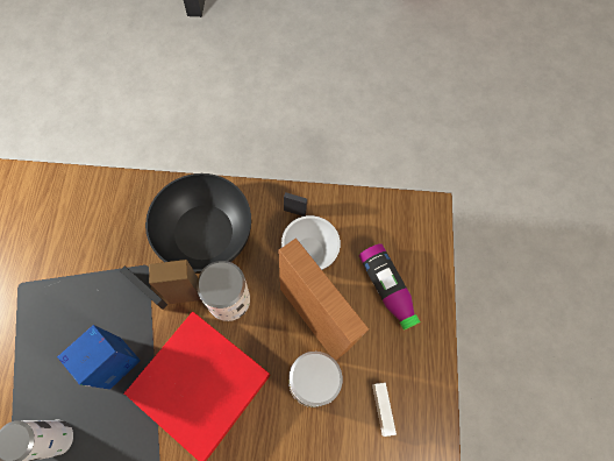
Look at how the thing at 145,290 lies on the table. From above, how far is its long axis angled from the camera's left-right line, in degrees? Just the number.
39
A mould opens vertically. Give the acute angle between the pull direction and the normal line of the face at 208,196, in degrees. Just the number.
40
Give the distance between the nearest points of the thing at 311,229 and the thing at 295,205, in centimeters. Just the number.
2
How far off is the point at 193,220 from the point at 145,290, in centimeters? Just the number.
16
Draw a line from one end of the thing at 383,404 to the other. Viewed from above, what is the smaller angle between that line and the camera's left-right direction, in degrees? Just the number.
81
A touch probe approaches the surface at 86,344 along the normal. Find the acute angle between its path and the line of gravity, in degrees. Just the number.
0
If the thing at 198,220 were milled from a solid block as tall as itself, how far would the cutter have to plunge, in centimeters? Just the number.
5
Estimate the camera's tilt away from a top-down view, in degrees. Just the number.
21
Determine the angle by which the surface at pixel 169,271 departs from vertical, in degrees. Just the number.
90
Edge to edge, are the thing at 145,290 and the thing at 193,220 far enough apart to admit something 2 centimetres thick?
yes
